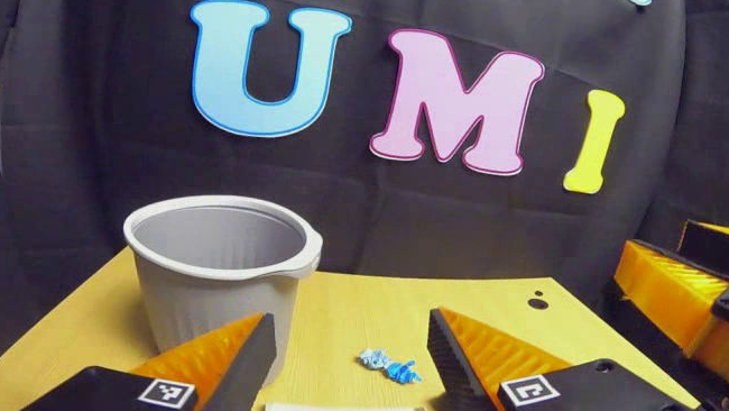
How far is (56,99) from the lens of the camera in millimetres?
445

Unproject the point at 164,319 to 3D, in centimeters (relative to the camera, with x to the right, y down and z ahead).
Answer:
(-19.8, 13.8, 30.7)

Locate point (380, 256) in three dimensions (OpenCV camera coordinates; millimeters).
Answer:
(31, 111, 679)

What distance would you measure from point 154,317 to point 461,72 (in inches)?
23.60

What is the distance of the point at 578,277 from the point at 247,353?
35.52 inches

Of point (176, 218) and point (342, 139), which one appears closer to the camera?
point (176, 218)

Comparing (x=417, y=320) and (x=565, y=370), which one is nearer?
(x=565, y=370)

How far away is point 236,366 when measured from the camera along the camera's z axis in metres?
0.098

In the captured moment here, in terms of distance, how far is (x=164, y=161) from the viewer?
0.546 m

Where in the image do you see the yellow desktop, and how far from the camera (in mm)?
(79,337), 333 mm

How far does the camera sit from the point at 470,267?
72.0 centimetres

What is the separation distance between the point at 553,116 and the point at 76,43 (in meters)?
0.919

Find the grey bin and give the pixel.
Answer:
(221, 265)

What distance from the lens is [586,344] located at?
529 mm

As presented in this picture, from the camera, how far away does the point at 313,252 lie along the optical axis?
350mm

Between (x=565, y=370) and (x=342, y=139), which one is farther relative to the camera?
(x=342, y=139)

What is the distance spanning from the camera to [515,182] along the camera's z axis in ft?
2.135

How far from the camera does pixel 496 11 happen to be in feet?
1.701

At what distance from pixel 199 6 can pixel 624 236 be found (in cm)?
109.4

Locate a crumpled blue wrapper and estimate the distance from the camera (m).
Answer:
(393,366), 0.458 m
